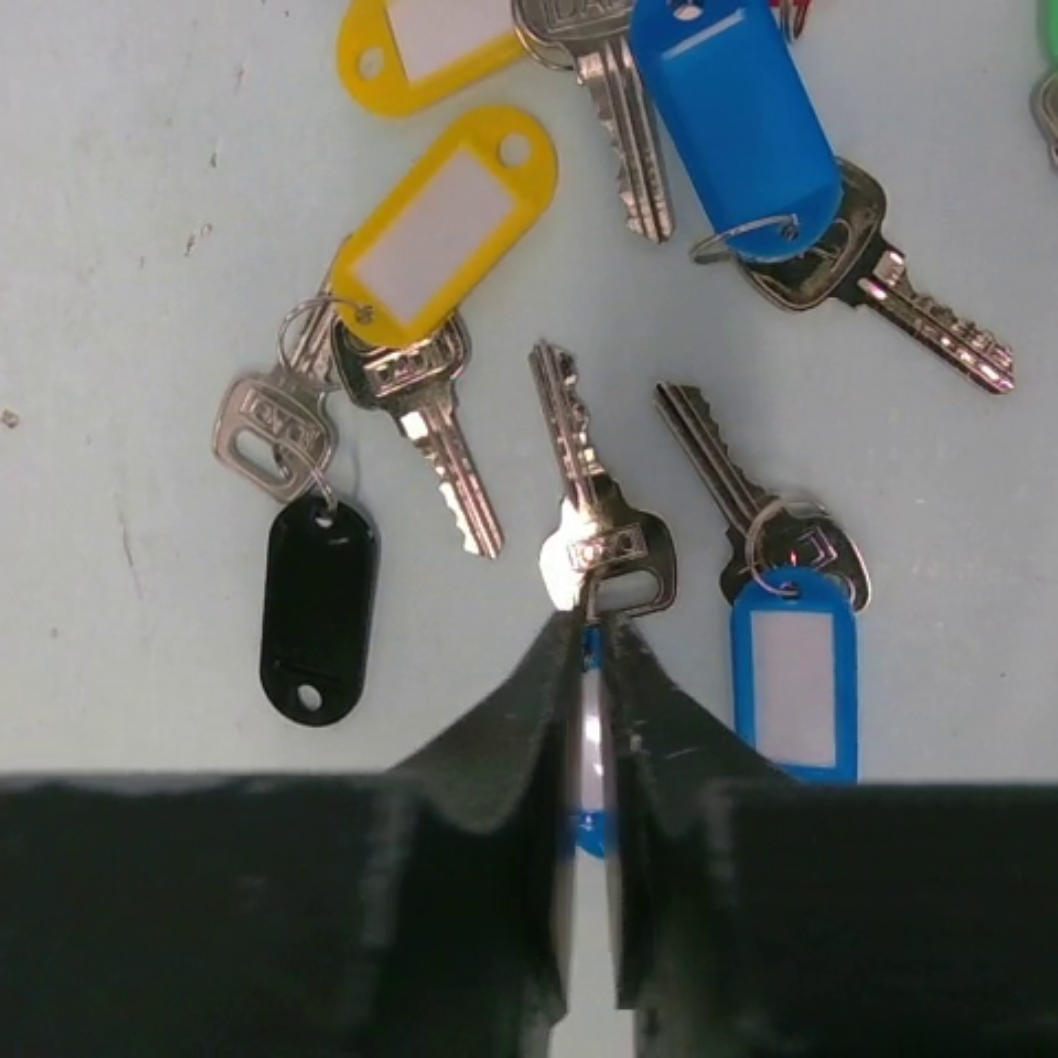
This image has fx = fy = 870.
Side to side, the width of the yellow-tagged key at (477, 192) is about 0.9 inches.
Lengthwise, the yellow-tagged key at (477, 192) comes in at around 1.9 inches.
The yellow-tagged key at (477, 192) appears at a camera distance of 5.9 inches.
The depth of the black tag is 6.5 inches.
